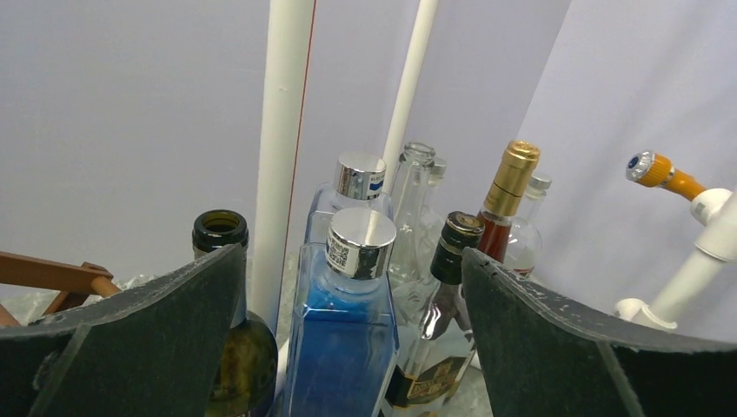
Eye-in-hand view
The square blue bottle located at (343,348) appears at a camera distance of 20.5 cm.
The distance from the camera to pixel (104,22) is 37.9 cm.
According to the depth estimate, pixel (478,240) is 27.4 cm from the camera.
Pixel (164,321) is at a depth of 9.1 cm.
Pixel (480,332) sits 12.4 cm from the camera.
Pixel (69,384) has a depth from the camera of 6.2 cm.
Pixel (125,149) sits 45.1 cm from the camera.
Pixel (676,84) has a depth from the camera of 54.7 cm.
